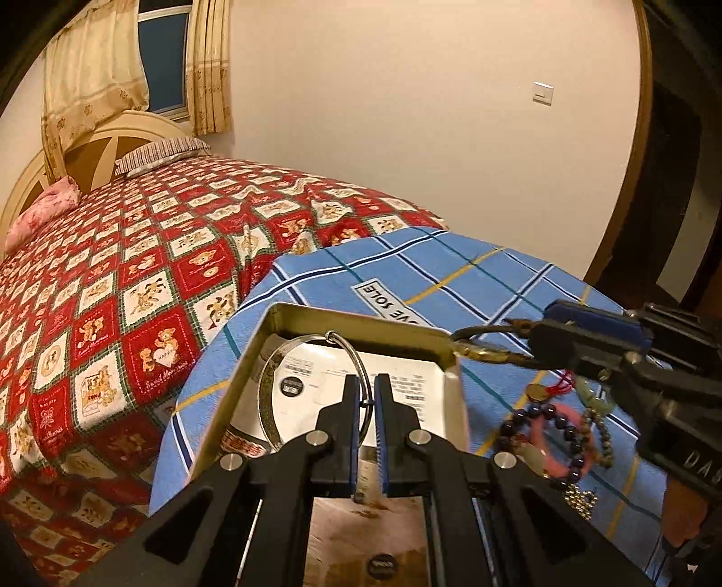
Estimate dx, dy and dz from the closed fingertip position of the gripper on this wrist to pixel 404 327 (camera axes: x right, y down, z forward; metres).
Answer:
(0.032, -0.023, 0.084)

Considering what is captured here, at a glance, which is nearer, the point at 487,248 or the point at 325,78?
the point at 487,248

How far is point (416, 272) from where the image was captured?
1.111 feet

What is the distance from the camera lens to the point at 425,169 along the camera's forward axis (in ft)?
4.303

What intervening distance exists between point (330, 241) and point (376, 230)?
0.287 feet

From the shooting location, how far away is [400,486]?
6.6 centimetres

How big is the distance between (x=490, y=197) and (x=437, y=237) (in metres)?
1.013

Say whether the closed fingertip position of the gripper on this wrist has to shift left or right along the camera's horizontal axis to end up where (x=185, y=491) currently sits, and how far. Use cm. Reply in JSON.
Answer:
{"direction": "left", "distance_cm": 4.8}

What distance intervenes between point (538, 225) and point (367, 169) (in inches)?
41.17

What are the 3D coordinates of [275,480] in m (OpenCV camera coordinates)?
(-0.023, 0.044, 0.061)

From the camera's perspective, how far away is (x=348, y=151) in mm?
1573

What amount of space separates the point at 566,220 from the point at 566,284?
924 mm

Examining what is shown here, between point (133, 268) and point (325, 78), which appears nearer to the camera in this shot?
point (133, 268)

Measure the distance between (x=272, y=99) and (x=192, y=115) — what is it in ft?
2.394

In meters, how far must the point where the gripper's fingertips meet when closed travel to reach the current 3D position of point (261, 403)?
0.099

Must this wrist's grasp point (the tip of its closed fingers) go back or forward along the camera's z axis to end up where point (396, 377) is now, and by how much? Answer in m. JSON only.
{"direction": "forward", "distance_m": 0.092}

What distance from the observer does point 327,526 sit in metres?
0.131

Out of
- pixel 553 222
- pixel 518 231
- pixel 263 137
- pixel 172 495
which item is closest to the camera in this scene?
pixel 172 495

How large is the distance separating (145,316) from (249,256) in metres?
0.162

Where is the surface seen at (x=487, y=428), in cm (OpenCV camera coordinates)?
(9.9, 9.4, 19.4)

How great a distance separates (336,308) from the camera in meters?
0.274

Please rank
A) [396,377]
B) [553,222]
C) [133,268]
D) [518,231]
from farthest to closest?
[518,231] > [553,222] > [133,268] > [396,377]

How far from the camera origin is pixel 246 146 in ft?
6.081

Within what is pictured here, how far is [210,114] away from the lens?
1.388 metres

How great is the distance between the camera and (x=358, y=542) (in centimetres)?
12.5

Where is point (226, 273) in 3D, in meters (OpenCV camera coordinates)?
(-0.177, -0.049, 0.326)

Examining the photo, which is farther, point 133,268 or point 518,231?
point 518,231
